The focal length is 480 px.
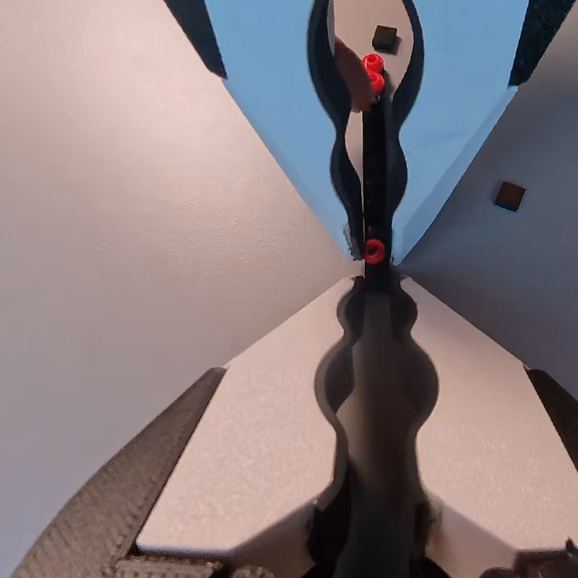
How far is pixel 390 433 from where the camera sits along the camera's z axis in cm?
13.8

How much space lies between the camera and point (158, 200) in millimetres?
183

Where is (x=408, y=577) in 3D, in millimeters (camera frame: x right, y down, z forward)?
(33, 80, 124)

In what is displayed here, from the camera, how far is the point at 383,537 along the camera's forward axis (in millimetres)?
129

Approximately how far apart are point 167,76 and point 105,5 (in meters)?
0.046

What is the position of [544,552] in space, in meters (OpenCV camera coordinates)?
(0.034, 0.035, 0.056)

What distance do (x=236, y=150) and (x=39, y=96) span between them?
0.082 meters

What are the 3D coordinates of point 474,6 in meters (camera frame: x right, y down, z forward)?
(0.035, -0.052, 0.089)

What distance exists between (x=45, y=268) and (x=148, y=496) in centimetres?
13.1

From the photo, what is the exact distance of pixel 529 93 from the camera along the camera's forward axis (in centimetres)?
16.5

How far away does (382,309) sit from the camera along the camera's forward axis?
0.497 feet

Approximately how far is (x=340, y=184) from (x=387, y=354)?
5.5 centimetres

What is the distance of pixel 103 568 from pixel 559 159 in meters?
0.167

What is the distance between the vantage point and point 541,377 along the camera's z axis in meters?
0.085

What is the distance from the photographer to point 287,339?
0.105 m

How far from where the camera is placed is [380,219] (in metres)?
0.157

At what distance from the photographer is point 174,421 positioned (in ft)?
0.285
